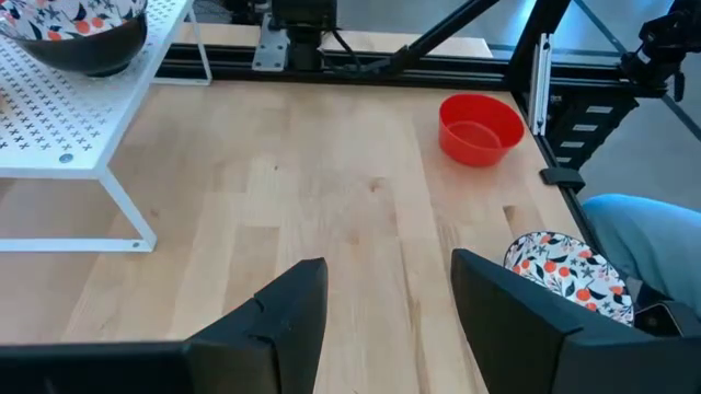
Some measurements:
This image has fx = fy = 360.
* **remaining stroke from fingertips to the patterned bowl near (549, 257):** 23.9 centimeters
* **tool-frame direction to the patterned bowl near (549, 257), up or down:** down
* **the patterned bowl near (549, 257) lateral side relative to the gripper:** right
